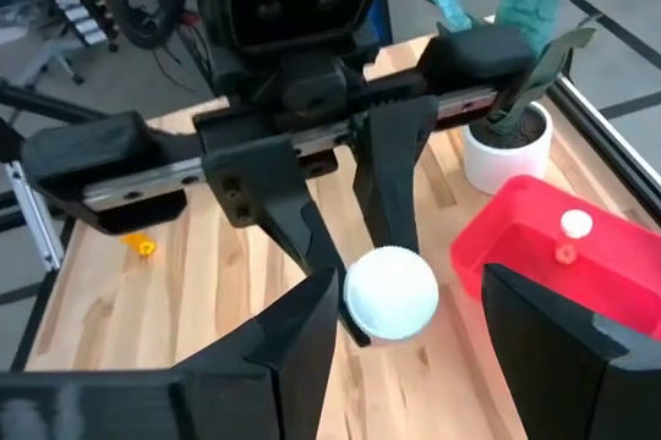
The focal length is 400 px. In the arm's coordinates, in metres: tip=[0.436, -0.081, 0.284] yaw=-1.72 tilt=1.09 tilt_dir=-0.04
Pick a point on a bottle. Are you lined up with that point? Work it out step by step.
Bottle: at (574, 220)
Spot straight below the gripper: (420, 290)
Gap right in the picture ≈ 0.127 m
Gap up in the picture ≈ 0.182 m
Picture right, in the arm's axes = (cos(yaw), sin(yaw)) = (cos(-1.72), sin(-1.72)) = (-0.149, -0.989)
Picture up, in the arm's axes = (-sin(yaw), cos(yaw)) = (0.989, -0.149)
Move = gap right × picture right + gap up × picture up = 0.127 × (-0.149, -0.989) + 0.182 × (0.989, -0.149) = (0.161, -0.153) m
Target = tip + move = (0.436, -0.081) + (0.161, -0.153) = (0.597, -0.234) m
Distance to move = √(0.161² + (-0.153)²) = 0.222 m
Lined up (within 0.02 m)? 0.222 ≥ 0.02, so no
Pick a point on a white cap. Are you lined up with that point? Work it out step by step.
White cap: at (389, 292)
Spot straight below the gripper: (420, 290)
Gap right in the picture ≈ -0.009 m
Gap up in the picture ≈ 0.000 m
Picture right, in the arm's axes = (cos(yaw), sin(yaw)) = (cos(-1.72), sin(-1.72)) = (-0.149, -0.989)
Picture up, in the arm's axes = (-sin(yaw), cos(yaw)) = (0.989, -0.149)
Move = gap right × picture right + gap up × picture up = -0.009 × (-0.149, -0.989) + 0.000 × (0.989, -0.149) = (0.001, 0.009) m
Target = tip + move = (0.436, -0.081) + (0.001, 0.009) = (0.437, -0.072) m
Distance to move = √(0.001² + 0.009²) = 0.009 m
Lined up (within 0.02 m)? 0.009 < 0.02, so yes
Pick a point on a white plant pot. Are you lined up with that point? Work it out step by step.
White plant pot: at (493, 164)
Spot straight below the gripper: (420, 290)
Gap right in the picture ≈ 0.072 m
Gap up in the picture ≈ 0.282 m
Picture right, in the arm's axes = (cos(yaw), sin(yaw)) = (cos(-1.72), sin(-1.72)) = (-0.149, -0.989)
Picture up, in the arm's axes = (-sin(yaw), cos(yaw)) = (0.989, -0.149)
Move = gap right × picture right + gap up × picture up = 0.072 × (-0.149, -0.989) + 0.282 × (0.989, -0.149) = (0.268, -0.113) m
Target = tip + move = (0.436, -0.081) + (0.268, -0.113) = (0.704, -0.194) m
Distance to move = √(0.268² + (-0.113)²) = 0.291 m
Lined up (within 0.02 m)? 0.291 ≥ 0.02, so no
